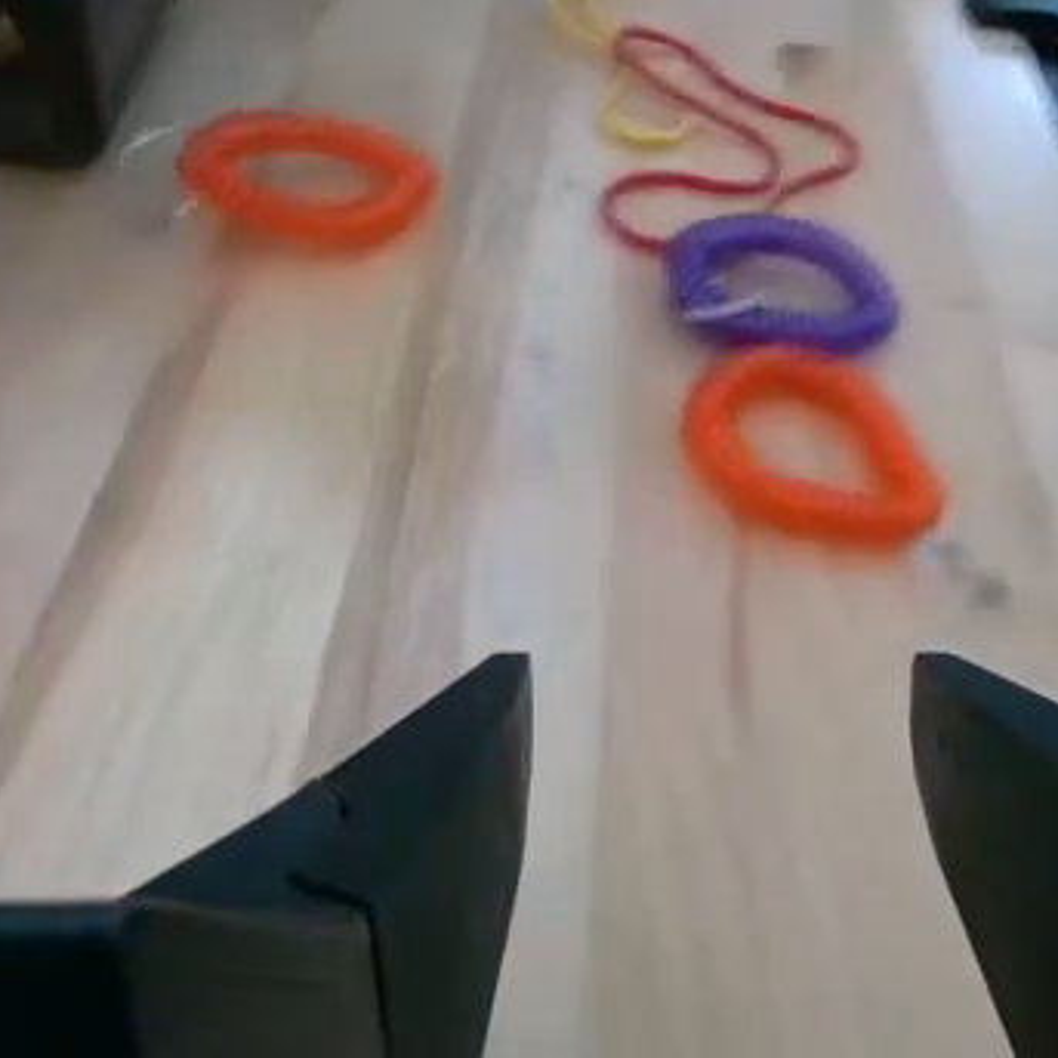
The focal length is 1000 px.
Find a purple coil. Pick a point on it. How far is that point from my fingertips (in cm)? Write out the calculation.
Where the fingertips would meet: at (716, 688), depth: about 11.0 cm
Purple coil: at (717, 242), depth: about 24.2 cm
Ahead = object depth - fingertip depth = 24.2 - 11.0 = 13.2 cm
Right of the fingertips: about 1.2 cm
Down from the fingertips: about -8.5 cm
Straight-line distance = sqrt(ahead^2 + right^2 + down^2) = sqrt(13.2^2 + 1.2^2 + (-8.5)^2) = 15.7 cm
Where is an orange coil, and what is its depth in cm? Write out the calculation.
Pixel: (840, 516)
Edges: (684, 410), (940, 481)
Size in the image = sqrt((940 - 684)^2 + (481 - 410)^2) = 266 px
Physical size: about 5.4 cm
Depth = focal length * physical size / size in the image = 1000 * 5.4 / 266 = 20.3 cm
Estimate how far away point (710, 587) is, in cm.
18.7
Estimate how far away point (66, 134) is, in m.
0.228
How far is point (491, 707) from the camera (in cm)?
9.0
